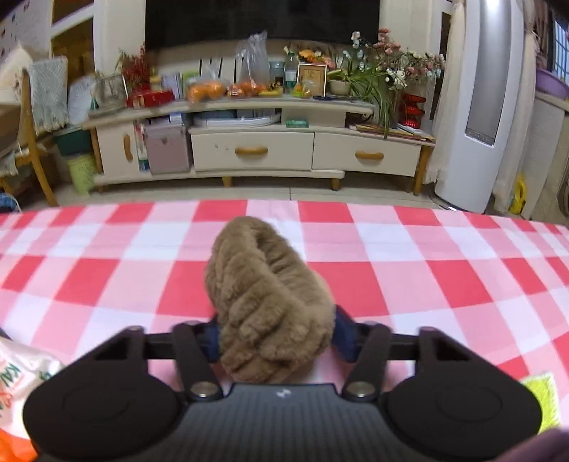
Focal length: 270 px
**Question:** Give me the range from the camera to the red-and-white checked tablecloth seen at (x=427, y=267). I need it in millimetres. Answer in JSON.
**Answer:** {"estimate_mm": 194}

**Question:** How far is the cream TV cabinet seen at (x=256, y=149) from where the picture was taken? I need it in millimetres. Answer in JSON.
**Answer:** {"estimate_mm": 1019}

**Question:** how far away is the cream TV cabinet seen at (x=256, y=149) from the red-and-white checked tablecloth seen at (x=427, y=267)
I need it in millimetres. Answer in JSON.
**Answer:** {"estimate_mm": 953}

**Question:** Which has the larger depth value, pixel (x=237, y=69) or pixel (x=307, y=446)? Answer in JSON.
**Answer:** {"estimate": "pixel (x=237, y=69)"}

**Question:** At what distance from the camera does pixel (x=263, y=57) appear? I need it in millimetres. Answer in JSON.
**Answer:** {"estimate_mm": 868}

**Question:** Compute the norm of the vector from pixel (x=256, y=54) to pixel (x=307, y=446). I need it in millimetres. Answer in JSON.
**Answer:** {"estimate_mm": 1164}

